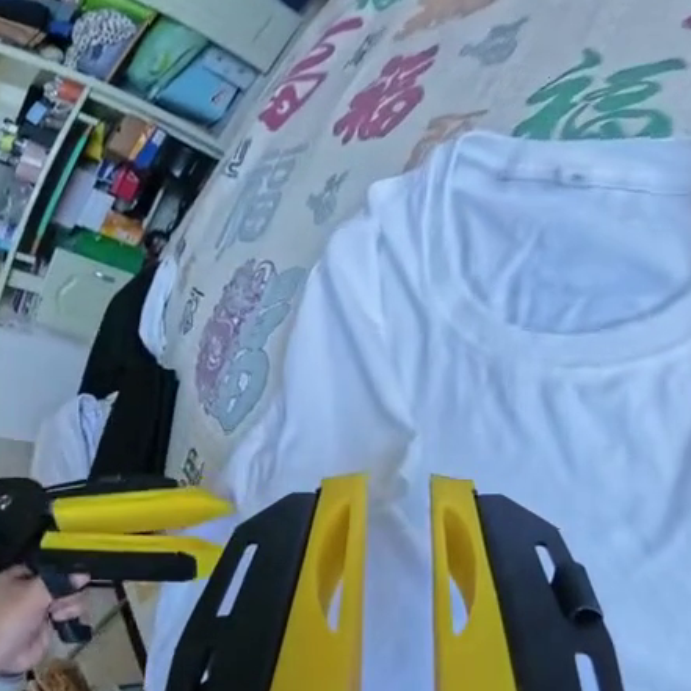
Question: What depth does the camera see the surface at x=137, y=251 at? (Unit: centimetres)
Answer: 259.1 centimetres

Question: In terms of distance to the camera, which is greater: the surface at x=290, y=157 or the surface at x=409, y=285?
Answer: the surface at x=290, y=157

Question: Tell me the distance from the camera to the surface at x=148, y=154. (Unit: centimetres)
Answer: 214.8 centimetres

